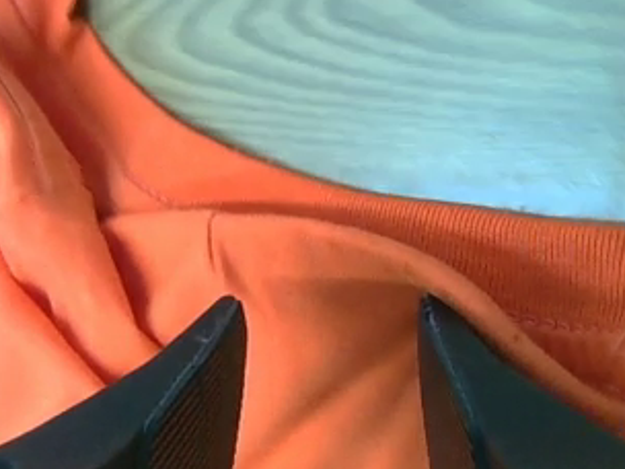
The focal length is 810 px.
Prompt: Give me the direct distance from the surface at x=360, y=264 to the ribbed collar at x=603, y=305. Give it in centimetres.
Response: Close to 4.7 cm.

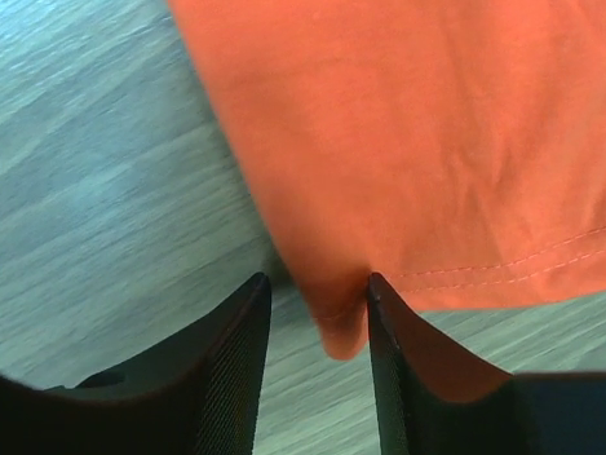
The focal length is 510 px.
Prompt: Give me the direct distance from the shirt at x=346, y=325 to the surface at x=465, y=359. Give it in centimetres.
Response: Close to 7.6 cm.

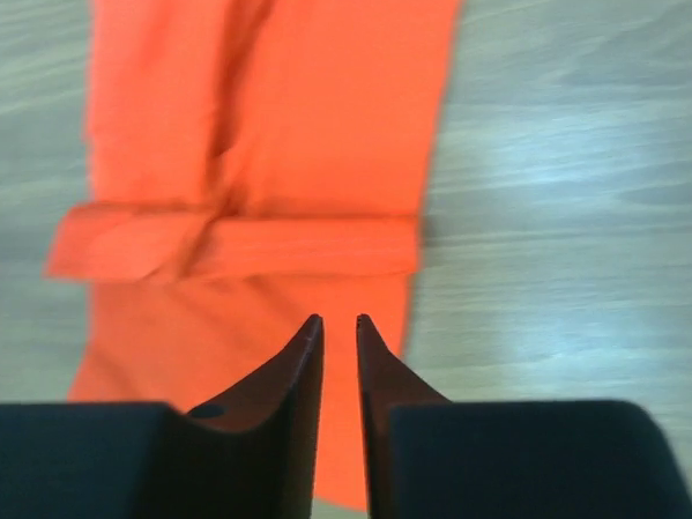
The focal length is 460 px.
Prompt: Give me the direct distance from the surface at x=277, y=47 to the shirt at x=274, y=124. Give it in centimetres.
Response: Close to 3.9 cm.

